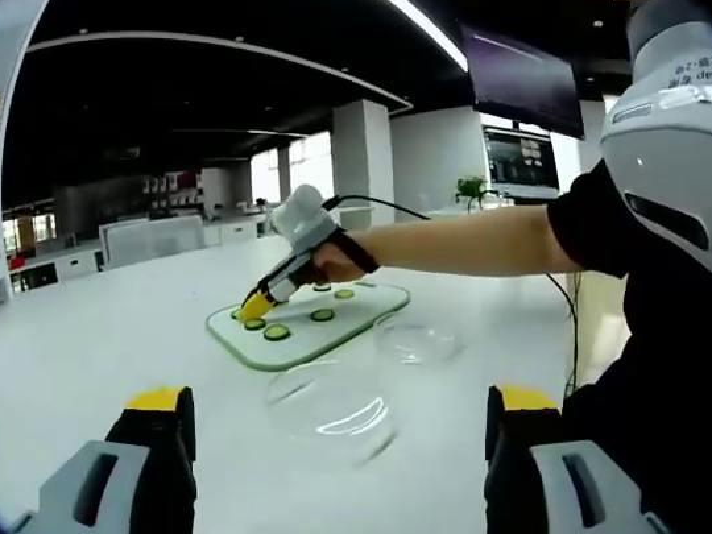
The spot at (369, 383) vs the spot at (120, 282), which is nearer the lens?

The spot at (369, 383).

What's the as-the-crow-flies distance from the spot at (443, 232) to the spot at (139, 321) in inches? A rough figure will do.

Roughly 19 inches.

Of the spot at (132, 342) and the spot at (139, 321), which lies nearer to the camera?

The spot at (132, 342).

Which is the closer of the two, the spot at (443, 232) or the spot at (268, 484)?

The spot at (268, 484).

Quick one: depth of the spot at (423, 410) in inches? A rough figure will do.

Roughly 8 inches.

